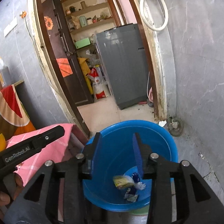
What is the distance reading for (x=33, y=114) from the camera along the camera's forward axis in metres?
0.70

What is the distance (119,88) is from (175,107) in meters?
0.57

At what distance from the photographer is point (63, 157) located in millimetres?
222

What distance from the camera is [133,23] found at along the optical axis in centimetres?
73.6

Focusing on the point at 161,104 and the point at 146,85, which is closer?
the point at 161,104

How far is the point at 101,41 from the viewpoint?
79.2 cm

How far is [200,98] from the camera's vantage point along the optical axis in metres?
0.43

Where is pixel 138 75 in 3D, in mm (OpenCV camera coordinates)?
(263, -367, 1000)

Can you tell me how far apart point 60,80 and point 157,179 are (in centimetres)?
80.4

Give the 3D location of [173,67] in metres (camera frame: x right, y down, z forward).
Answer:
(0.422, -0.305, 0.590)

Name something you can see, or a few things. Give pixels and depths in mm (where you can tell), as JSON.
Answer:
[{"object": "blue plastic tub", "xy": [170, 137], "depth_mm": 226}, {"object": "pink checked cloth", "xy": [49, 146]}, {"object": "floor drain", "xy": [175, 127], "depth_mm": 726}]

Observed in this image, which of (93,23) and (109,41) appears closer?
(109,41)

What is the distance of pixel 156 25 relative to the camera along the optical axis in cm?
44.5

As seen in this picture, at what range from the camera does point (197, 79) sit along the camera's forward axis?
1.339ft

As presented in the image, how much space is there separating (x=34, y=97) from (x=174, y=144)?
33.94 inches

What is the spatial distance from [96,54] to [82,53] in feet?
0.91

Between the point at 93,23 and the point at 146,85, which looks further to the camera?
the point at 93,23

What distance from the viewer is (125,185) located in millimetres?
353
